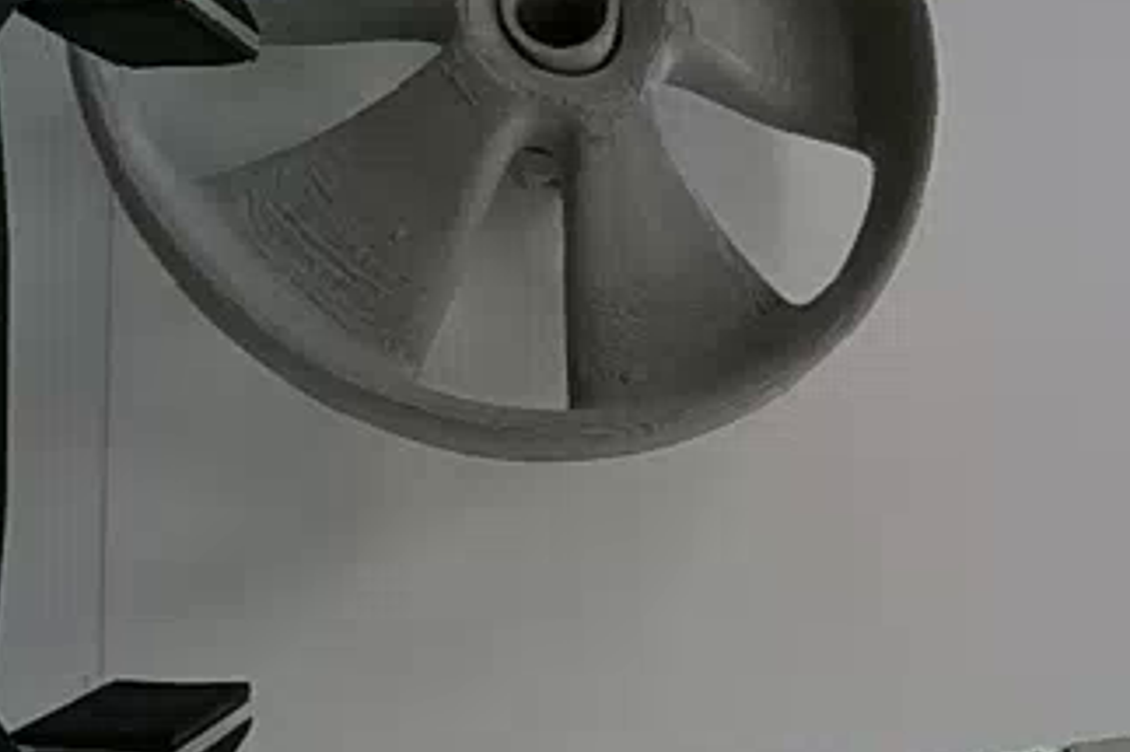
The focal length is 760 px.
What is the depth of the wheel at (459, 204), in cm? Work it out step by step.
True size: about 24.9 cm
Edge pixels: (127, 204), (914, 204)
Size in pixels = 914 - 127 = 787 px
Distance from the camera = focal length * true size / size in pixels = 760 * 24.9 / 787 = 24.0 cm
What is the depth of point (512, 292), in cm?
34.4
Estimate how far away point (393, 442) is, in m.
0.328
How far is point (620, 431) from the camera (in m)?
0.232
